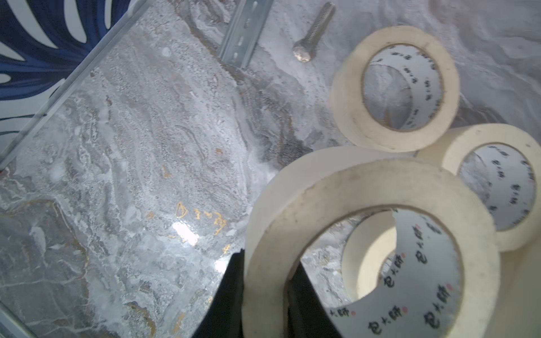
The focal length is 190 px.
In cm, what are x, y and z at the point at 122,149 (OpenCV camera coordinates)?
(-15.9, -0.9, 20.9)

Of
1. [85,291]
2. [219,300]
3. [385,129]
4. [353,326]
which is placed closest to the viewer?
[219,300]

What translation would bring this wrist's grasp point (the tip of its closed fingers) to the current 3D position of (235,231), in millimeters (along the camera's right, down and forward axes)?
(-34, 25, 115)

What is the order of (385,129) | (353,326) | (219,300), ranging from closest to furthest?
(219,300)
(353,326)
(385,129)

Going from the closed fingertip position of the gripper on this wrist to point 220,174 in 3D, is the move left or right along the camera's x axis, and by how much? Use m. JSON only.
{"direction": "left", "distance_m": 0.052}

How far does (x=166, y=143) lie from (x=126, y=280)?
14.6 centimetres

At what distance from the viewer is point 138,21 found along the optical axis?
0.701 ft

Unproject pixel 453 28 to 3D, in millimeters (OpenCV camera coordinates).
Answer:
(222, -144, 223)

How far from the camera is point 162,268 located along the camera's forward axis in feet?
0.68

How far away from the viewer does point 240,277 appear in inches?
3.00

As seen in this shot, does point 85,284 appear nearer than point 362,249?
No

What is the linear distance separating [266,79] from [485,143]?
226 mm

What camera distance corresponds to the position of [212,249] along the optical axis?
209 mm

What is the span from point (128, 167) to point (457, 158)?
33.8 cm

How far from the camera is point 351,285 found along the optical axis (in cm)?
18.7

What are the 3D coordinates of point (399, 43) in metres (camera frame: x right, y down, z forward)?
(0.130, -0.105, 0.184)

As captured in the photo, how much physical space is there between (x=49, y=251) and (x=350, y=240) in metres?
0.33

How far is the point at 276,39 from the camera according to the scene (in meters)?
0.22

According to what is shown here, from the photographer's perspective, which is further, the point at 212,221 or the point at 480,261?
the point at 212,221

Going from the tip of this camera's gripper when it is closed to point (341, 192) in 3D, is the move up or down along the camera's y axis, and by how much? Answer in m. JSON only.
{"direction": "up", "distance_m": 0.039}

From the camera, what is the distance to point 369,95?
0.22m

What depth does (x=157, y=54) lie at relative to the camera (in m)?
0.21

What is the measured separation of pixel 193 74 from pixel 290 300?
0.22 meters

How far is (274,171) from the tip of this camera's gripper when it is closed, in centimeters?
12.4

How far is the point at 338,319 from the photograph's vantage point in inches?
4.28

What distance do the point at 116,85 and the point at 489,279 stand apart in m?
0.32

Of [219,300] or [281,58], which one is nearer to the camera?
[219,300]
